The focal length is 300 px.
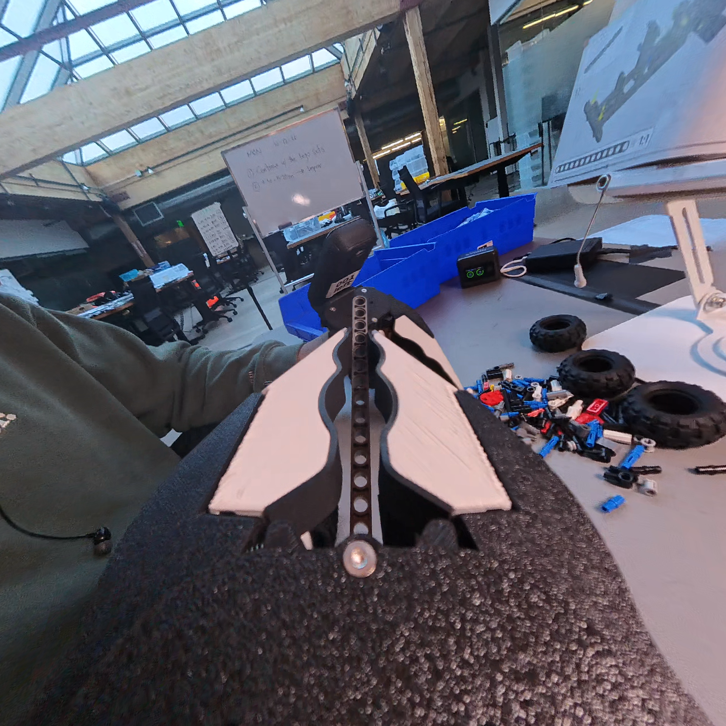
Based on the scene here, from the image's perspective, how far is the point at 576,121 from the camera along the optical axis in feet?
1.00

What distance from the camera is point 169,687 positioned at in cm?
3.9

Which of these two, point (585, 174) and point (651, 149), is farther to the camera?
point (585, 174)

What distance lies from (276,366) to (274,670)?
374mm

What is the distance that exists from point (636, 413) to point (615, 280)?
0.31 metres

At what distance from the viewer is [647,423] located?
21.8 centimetres

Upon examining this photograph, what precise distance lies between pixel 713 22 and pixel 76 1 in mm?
6418

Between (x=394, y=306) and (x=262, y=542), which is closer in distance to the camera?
(x=262, y=542)

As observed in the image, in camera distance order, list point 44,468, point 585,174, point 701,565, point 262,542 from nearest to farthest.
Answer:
point 262,542 < point 701,565 < point 44,468 < point 585,174

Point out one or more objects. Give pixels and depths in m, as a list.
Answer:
- instruction page (644, 90): 0.228 m
- long black holed beam (360, 412): 0.128 m

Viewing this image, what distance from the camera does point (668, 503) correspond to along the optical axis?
0.623 feet

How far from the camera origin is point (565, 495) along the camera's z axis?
6.6 cm

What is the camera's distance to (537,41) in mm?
4171

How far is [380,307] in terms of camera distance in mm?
315

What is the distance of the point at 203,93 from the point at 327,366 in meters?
5.65

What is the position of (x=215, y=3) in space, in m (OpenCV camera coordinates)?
(-2.030, -4.948, 4.198)

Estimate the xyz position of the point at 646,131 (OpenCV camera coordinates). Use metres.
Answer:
(0.208, -0.170, 0.224)

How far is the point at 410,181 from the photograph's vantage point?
3329mm
